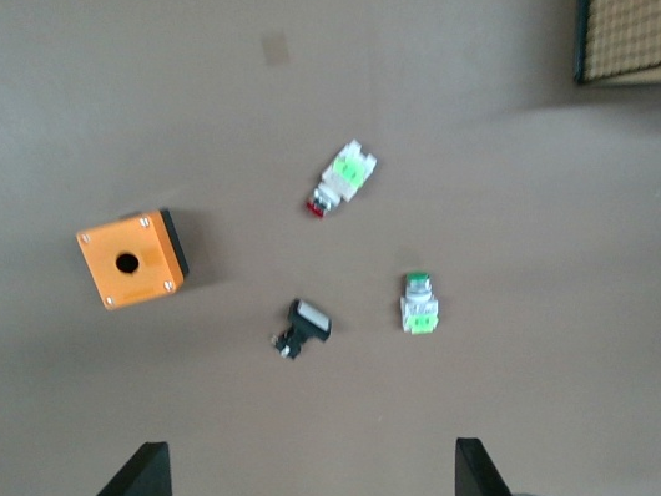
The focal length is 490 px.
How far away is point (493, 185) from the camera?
0.53 m

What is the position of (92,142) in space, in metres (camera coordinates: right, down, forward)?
(-0.238, -0.105, 0.495)

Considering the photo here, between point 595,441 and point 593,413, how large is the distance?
4.4 cm

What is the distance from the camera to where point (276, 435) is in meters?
0.58

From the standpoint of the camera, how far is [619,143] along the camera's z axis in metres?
0.53

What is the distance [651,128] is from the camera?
527 mm

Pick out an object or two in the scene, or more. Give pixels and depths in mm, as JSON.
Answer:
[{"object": "orange box", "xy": [131, 259], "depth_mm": 468}, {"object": "small black switch", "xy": [303, 325], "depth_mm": 520}, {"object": "green-capped switch", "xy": [417, 308], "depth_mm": 529}, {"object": "red button", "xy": [344, 178], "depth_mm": 492}]

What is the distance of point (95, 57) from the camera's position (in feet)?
1.57

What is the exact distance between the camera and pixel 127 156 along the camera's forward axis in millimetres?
500

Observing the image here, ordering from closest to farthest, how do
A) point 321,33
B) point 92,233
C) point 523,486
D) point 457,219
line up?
point 92,233 < point 321,33 < point 457,219 < point 523,486

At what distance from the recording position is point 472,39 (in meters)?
0.50

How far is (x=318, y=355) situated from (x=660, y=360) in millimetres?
436

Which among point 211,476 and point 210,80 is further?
point 211,476

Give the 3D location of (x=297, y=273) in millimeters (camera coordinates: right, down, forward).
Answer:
(-36, 29, 538)

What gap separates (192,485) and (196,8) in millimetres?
537

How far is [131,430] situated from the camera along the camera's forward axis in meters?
0.57

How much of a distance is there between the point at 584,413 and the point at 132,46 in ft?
2.20

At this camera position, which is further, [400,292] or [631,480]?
[631,480]
